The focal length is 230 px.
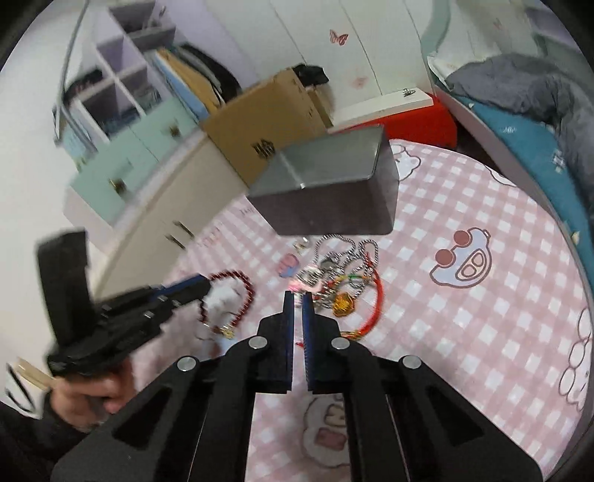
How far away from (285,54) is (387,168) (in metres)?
1.51

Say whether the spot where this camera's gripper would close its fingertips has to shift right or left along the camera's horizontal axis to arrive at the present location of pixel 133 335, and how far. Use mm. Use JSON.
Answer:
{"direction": "left", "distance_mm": 113}

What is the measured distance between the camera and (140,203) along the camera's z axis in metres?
0.77

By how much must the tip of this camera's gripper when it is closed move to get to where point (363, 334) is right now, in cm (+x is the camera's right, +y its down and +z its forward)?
(5.0, 3.4, 3.1)

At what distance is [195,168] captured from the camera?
923 millimetres

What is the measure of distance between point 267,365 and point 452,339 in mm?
131

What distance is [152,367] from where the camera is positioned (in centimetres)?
24.5

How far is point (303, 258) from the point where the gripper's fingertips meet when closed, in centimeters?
11.5

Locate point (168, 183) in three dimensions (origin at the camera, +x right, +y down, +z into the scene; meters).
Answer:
(-0.509, -0.233, 0.793)

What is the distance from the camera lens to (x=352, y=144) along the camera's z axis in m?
0.21

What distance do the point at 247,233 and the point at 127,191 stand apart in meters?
0.73

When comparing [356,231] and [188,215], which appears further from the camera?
[188,215]

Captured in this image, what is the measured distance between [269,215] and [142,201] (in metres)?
0.79

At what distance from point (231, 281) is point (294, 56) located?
5.067 feet

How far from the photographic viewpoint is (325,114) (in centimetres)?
118.2

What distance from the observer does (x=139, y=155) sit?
758 mm

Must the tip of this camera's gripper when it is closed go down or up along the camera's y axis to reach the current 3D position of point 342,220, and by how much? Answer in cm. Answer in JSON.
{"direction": "up", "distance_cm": 5.7}

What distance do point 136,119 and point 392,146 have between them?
1068 mm

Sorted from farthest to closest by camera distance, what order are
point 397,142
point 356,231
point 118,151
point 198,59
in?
1. point 198,59
2. point 118,151
3. point 397,142
4. point 356,231

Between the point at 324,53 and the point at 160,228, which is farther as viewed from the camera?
the point at 324,53

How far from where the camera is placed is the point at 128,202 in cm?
71.1

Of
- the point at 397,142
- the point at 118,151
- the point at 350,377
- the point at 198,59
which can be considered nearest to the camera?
the point at 350,377

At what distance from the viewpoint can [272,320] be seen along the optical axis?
0.10 m

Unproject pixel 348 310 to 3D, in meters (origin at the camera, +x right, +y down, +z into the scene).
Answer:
(0.042, 0.056, 0.179)

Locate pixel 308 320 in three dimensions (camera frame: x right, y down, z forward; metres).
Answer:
(0.005, 0.034, 0.097)

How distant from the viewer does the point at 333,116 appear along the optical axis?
134.4cm

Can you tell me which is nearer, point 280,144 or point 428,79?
point 280,144
